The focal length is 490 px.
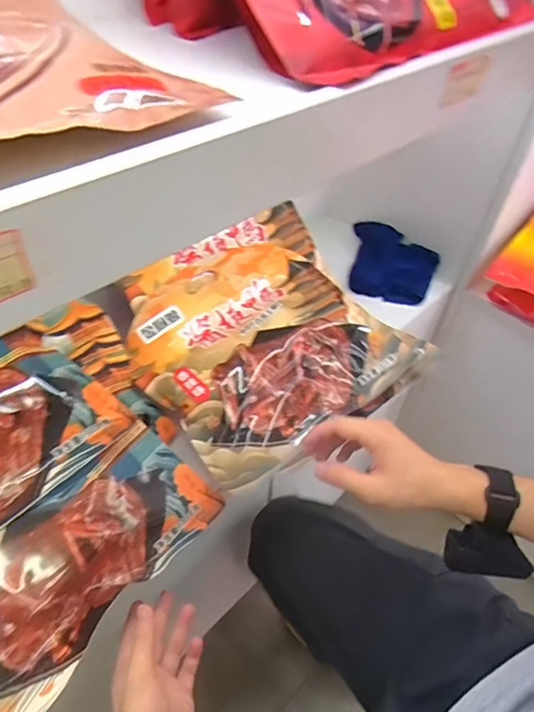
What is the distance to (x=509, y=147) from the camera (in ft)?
2.566

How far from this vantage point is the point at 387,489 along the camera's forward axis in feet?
1.510

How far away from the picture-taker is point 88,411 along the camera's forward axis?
1.675 ft

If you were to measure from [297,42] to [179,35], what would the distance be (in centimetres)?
14.6

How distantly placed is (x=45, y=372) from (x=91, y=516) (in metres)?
0.152

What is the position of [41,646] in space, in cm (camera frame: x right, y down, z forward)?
(-20.9, 26.9, 45.7)

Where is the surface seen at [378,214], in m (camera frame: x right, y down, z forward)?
(0.218, -0.275, 0.960)

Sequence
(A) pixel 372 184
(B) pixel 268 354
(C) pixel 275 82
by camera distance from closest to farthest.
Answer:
(C) pixel 275 82 < (B) pixel 268 354 < (A) pixel 372 184

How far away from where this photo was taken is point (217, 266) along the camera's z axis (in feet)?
2.274

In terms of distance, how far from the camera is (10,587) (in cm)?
44.4

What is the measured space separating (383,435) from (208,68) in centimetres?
37.5

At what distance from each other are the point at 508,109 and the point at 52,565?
0.811m

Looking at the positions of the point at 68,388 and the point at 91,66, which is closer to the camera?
the point at 91,66

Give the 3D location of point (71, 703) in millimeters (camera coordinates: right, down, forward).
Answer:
(-292, 518, 735)

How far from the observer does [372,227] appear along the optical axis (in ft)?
3.162

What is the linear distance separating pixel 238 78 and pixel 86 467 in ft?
1.304

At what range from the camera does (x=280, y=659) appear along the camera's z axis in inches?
39.19

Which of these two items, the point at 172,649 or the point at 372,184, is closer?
the point at 172,649

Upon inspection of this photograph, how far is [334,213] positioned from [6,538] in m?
0.786

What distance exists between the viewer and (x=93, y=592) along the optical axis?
1.603 feet

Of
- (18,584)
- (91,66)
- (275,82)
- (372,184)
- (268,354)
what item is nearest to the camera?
(91,66)

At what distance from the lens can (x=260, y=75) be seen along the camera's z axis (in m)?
0.420
